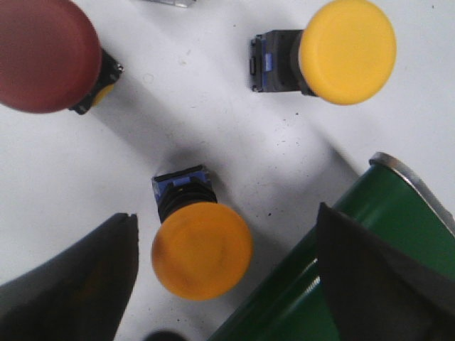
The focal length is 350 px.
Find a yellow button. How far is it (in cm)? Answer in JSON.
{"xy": [348, 44], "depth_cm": 12.8}
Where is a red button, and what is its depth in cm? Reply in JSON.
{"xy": [50, 42], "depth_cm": 10.7}
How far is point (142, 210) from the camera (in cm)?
19.8
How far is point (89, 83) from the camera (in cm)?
11.3
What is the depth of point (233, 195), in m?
0.209
